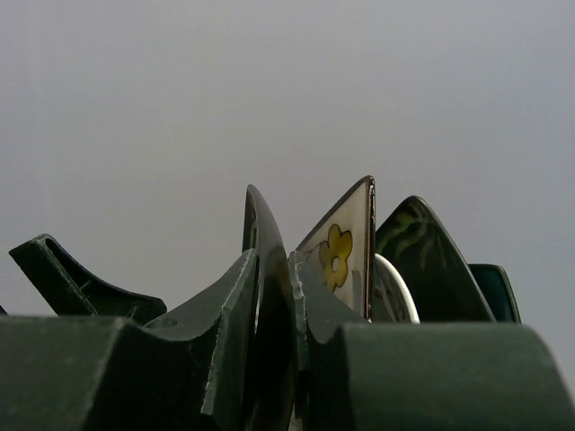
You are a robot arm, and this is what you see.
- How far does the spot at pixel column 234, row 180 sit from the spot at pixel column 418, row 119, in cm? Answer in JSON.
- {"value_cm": 25.0}
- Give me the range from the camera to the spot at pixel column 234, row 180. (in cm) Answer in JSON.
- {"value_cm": 44.6}
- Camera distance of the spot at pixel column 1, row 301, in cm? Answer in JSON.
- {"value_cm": 44.9}
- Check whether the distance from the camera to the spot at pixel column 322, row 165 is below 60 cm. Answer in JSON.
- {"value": true}
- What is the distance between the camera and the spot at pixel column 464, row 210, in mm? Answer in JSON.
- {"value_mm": 484}
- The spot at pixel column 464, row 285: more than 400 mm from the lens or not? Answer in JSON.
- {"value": false}
